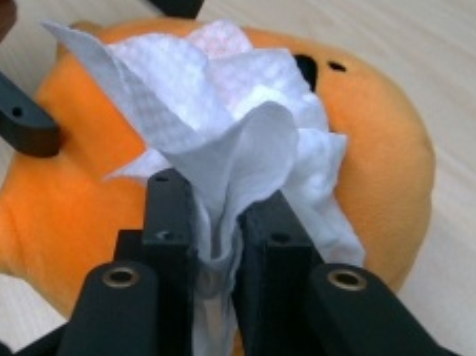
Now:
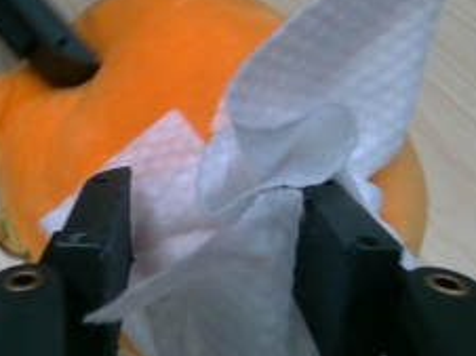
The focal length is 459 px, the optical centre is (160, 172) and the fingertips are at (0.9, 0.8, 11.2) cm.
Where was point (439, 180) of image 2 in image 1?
[475, 143]
